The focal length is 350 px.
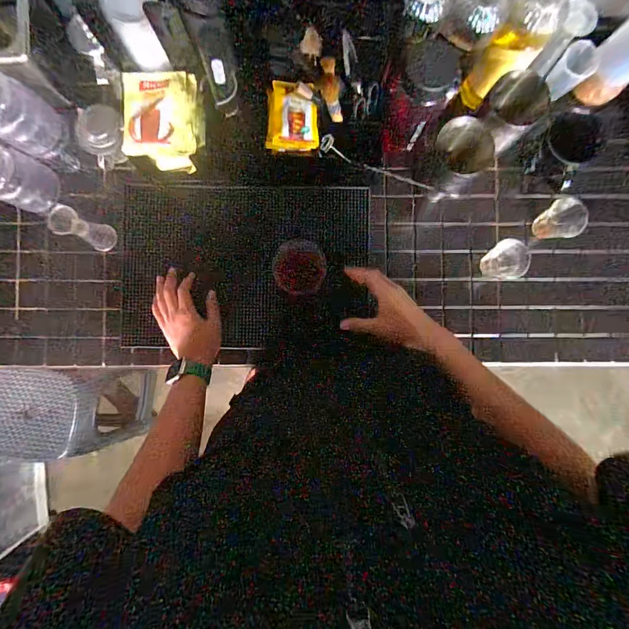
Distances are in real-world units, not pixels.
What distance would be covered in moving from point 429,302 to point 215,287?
0.387 metres

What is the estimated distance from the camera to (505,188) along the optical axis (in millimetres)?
634

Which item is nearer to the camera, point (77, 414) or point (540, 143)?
point (540, 143)

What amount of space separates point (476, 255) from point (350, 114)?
0.322 m

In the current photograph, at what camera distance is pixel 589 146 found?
69.0 centimetres

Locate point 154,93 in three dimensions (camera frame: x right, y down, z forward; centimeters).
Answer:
(-23.5, -32.5, 50.9)

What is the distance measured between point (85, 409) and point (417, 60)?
120.7 centimetres

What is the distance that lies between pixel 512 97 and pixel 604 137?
1.105ft

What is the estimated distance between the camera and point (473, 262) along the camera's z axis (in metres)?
0.621

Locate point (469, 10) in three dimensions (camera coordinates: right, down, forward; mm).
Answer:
(211, -416, 474)

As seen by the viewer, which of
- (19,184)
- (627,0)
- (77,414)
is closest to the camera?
(19,184)

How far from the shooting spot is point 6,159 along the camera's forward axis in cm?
52.3

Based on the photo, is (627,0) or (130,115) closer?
(130,115)

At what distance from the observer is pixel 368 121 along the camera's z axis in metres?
0.565

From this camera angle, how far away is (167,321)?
0.575 meters

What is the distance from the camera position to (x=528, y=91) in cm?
47.9

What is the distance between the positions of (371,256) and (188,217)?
32.3 cm

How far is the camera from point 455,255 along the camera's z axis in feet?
2.065

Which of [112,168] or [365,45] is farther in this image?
[112,168]

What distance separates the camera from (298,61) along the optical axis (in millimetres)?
495

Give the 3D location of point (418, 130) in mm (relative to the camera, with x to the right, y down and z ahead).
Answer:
(169, -299, 566)

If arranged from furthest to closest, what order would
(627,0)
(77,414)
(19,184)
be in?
(77,414)
(627,0)
(19,184)

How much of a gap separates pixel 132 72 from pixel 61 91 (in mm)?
157
